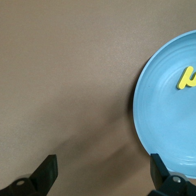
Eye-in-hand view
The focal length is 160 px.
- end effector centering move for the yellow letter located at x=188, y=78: 11 cm right, 8 cm up
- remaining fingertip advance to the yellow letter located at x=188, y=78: 6 cm
